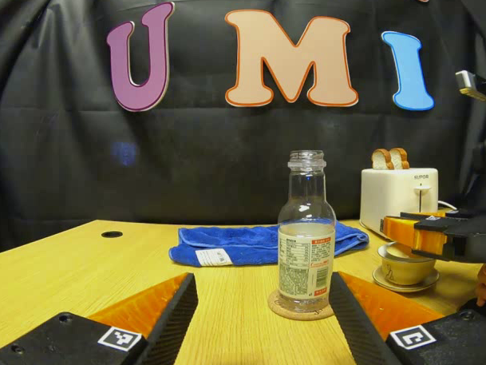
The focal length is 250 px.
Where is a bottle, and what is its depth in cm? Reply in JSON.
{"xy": [307, 220], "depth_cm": 23.1}
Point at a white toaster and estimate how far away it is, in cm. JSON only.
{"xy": [400, 190], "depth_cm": 42.7}
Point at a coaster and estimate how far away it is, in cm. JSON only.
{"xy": [322, 314], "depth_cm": 22.8}
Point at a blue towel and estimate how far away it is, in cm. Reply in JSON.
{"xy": [247, 243], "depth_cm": 42.3}
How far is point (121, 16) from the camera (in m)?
0.527
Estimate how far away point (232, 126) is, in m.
0.583
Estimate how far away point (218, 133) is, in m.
0.582
